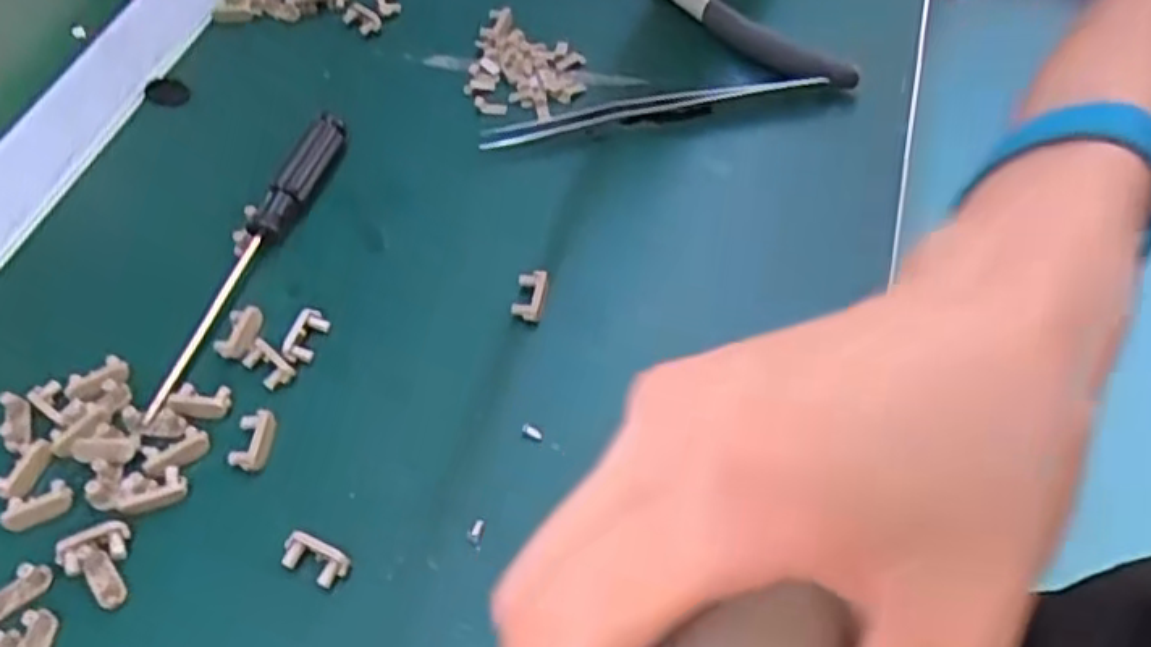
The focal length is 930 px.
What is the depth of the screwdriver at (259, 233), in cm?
31.4
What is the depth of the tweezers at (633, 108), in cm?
34.6
